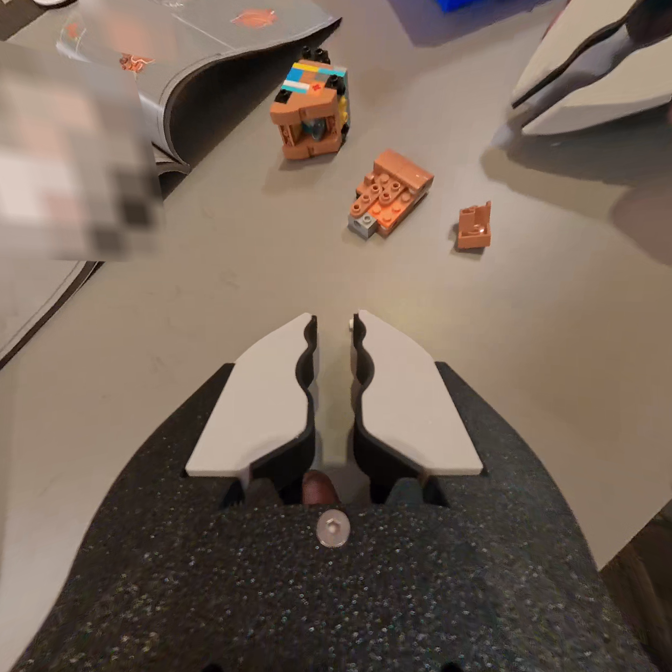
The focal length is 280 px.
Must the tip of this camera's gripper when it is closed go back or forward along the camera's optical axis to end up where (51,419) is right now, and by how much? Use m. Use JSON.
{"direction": "forward", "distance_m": 0.023}

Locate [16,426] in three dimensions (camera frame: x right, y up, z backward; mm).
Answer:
(-191, -54, -169)

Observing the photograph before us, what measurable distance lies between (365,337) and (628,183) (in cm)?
18.2

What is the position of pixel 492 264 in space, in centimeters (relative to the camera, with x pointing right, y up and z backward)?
(8.7, 4.0, -15.7)

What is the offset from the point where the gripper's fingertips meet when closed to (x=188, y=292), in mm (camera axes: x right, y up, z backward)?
(-92, 18, -32)

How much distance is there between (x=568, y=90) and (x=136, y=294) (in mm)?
300

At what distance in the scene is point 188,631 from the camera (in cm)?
3.9

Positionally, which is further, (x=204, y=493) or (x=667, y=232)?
(x=667, y=232)

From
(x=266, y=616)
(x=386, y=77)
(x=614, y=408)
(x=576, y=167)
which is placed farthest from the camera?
(x=386, y=77)

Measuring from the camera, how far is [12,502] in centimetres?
15.8

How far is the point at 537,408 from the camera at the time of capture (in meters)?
0.14

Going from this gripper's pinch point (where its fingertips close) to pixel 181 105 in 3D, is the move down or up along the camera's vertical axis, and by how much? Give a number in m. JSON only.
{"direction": "up", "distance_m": 0.163}

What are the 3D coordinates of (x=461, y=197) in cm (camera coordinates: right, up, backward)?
(7.5, 8.3, -16.9)

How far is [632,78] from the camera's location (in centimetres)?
12.6

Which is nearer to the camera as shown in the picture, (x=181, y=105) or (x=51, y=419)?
(x=51, y=419)

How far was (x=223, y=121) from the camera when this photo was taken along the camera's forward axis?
8.03 inches

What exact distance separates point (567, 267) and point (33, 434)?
0.32 metres

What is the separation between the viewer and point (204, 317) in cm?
17.1

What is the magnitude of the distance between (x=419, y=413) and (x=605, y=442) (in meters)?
0.12

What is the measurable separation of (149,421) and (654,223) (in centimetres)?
29.7

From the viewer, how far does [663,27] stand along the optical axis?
5.77 inches

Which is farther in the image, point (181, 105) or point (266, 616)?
point (181, 105)

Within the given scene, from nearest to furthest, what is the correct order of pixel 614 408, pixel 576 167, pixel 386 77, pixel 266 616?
pixel 266 616 → pixel 614 408 → pixel 576 167 → pixel 386 77

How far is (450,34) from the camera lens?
0.645 feet

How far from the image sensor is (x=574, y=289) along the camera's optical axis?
149 mm

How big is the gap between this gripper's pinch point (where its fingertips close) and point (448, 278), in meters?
0.07

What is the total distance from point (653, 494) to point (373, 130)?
245 millimetres
